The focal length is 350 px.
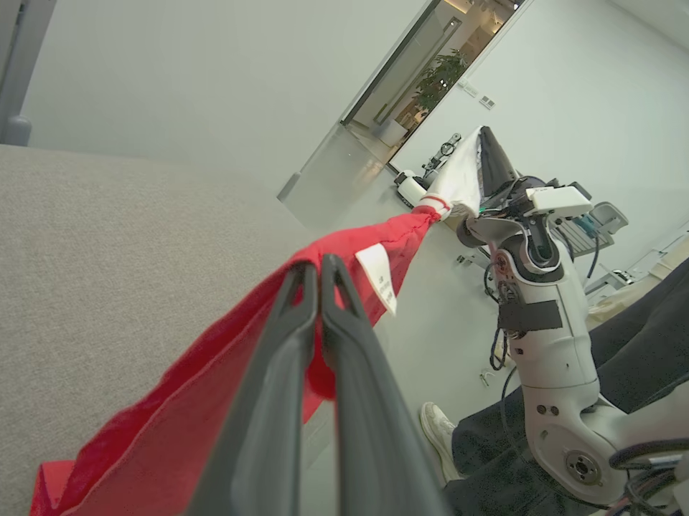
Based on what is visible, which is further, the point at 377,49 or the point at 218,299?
the point at 377,49

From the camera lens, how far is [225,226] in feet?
1.844

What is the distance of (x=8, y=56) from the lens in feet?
1.586

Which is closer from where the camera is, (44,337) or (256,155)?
(44,337)

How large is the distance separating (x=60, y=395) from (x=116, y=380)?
0.043 m

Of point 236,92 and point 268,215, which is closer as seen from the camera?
point 268,215

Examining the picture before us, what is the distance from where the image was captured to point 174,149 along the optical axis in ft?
2.843

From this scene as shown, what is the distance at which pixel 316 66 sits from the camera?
3.245 feet

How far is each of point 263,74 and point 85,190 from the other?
0.638m

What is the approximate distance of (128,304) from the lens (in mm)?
330

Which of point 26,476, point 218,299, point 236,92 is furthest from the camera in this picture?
point 236,92

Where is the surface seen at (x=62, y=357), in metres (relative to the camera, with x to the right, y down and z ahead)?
(-0.226, 0.081, 0.257)

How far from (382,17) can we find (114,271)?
3.477ft

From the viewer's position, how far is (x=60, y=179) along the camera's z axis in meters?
0.380

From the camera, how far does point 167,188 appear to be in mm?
522

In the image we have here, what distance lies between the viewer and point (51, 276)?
0.291 meters

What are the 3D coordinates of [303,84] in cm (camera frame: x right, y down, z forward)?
(-11.8, -51.3, 100.8)

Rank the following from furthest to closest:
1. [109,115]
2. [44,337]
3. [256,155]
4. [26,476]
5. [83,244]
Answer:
[256,155]
[109,115]
[83,244]
[44,337]
[26,476]

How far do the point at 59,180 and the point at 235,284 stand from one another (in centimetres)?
24.9

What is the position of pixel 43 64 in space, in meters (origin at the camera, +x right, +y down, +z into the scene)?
(-0.521, -0.337, 0.530)

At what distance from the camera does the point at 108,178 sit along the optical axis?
1.440ft

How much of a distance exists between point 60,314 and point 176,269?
0.147m

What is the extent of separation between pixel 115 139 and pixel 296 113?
1.765ft
